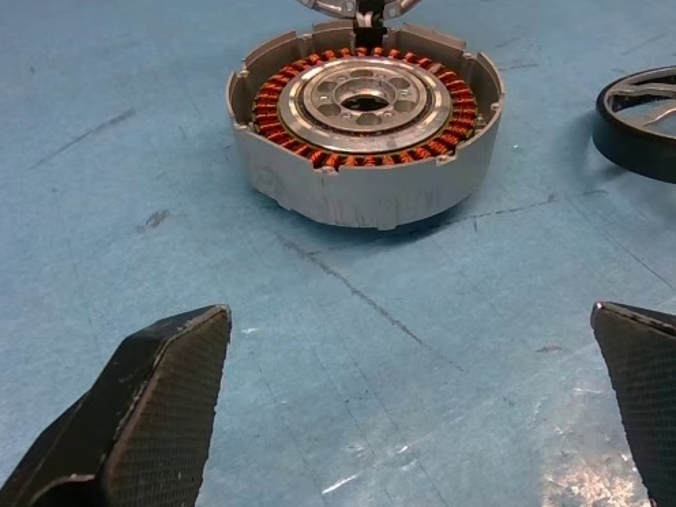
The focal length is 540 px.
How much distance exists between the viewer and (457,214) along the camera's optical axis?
18.7 centimetres

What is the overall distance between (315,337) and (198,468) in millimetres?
73

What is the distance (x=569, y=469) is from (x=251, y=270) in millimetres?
108

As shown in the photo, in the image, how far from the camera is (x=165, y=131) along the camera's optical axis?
220mm

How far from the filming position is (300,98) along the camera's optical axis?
191 mm

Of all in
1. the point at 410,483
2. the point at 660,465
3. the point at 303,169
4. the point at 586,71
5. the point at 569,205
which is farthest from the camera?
the point at 586,71

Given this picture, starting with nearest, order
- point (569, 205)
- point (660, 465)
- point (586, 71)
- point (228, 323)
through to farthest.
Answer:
point (660, 465)
point (228, 323)
point (569, 205)
point (586, 71)

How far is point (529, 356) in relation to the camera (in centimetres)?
15.0

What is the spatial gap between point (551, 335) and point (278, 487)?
0.087 m

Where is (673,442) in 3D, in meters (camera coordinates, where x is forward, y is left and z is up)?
(0.075, -0.050, -0.028)

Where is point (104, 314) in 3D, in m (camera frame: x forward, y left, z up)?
(0.164, 0.070, -0.018)

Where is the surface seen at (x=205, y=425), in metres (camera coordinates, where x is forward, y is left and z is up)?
(0.090, 0.022, -0.029)

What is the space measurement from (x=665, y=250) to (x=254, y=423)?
0.472ft

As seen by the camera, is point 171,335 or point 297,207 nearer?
point 171,335

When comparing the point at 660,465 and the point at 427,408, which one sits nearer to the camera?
the point at 660,465

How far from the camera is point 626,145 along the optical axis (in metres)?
0.182

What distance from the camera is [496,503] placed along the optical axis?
0.408 ft

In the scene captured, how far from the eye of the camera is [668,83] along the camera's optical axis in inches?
8.30

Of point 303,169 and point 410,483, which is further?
point 303,169

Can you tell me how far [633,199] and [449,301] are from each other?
0.282ft

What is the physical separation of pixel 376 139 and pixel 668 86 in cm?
12.1

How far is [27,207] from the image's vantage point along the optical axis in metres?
0.194

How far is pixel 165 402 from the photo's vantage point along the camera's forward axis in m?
0.074
